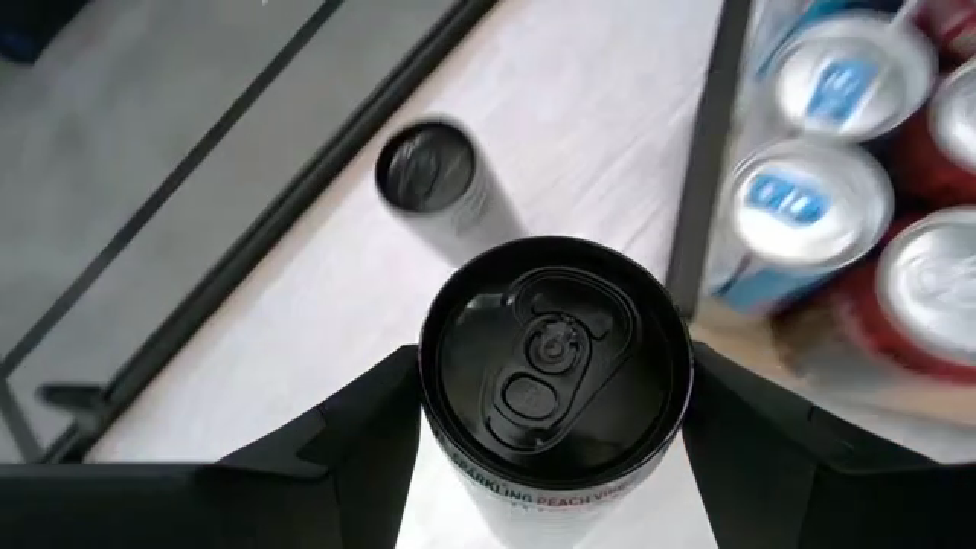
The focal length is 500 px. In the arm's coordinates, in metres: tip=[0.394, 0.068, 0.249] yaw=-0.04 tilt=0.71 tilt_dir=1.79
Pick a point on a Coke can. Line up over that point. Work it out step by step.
Coke can: at (903, 299)
Going straight down, the gripper lands at: (537, 364)
Gap right in the picture ≈ 0.116 m
Gap up in the picture ≈ 0.030 m
Picture right, in the arm's axes = (cos(yaw), sin(yaw)) = (cos(-0.04), sin(-0.04)) = (0.999, -0.040)
Picture up, in the arm's axes = (-sin(yaw), cos(yaw)) = (0.040, 0.999)
Move = gap right * picture right + gap up * picture up = 0.116 * (0.999, -0.040) + 0.030 * (0.040, 0.999) = (0.117, 0.025) m
New position = tip + move = (0.394, 0.068) + (0.117, 0.025) = (0.511, 0.093) m
Distance to move = sqrt(0.117^2 + 0.025^2) = 0.120 m
Lined up to begin with (within 0.02 m)? 0.120 >= 0.02, so no
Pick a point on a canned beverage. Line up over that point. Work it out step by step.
Canned beverage: at (809, 203)
Going straight down, the gripper lands at: (537, 364)
Gap right in the picture ≈ 0.089 m
Gap up in the picture ≈ 0.064 m
Picture right, in the arm's axes = (cos(yaw), sin(yaw)) = (cos(-0.04), sin(-0.04)) = (0.999, -0.040)
Picture up, in the arm's axes = (-sin(yaw), cos(yaw)) = (0.040, 0.999)
Move = gap right * picture right + gap up * picture up = 0.089 * (0.999, -0.040) + 0.064 * (0.040, 0.999) = (0.091, 0.060) m
New position = tip + move = (0.394, 0.068) + (0.091, 0.060) = (0.485, 0.128) m
Distance to move = sqrt(0.091^2 + 0.060^2) = 0.109 m
Lined up to begin with (within 0.02 m)? 0.109 >= 0.02, so no
